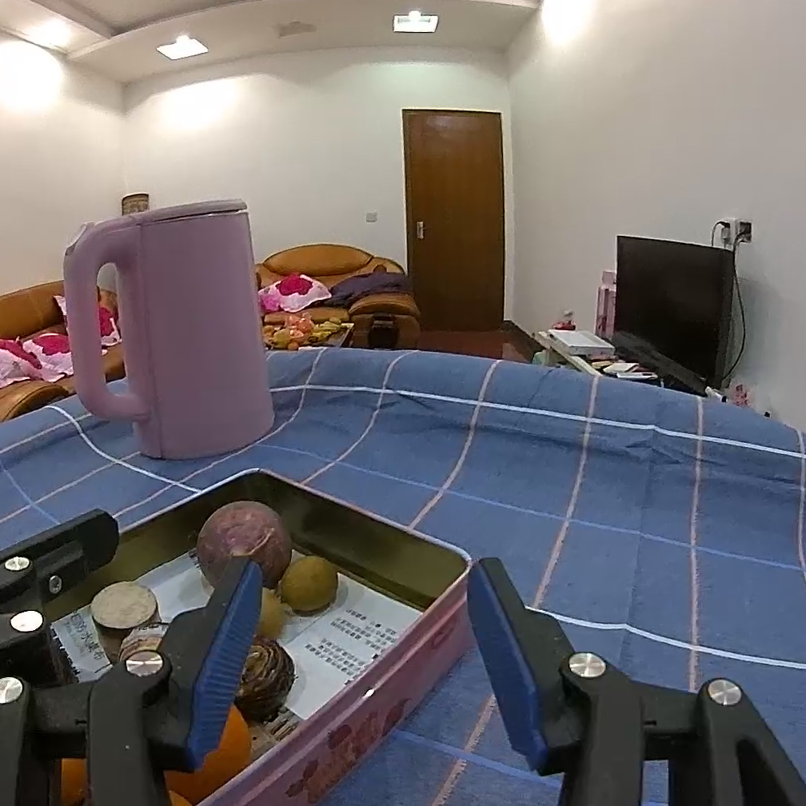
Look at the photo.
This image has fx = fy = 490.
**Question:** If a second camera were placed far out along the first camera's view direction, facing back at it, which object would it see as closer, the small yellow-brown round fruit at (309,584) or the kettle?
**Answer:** The kettle.

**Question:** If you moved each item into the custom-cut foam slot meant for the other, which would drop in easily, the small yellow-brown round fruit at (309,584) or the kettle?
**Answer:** The small yellow-brown round fruit.

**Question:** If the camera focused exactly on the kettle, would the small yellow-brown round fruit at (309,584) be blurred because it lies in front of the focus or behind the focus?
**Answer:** In front of the focus.

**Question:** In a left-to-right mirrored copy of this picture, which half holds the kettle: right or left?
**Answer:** Right.

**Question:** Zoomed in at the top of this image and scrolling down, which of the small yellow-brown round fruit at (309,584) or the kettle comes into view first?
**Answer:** The kettle.

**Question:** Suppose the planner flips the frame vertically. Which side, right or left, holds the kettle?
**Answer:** Left.

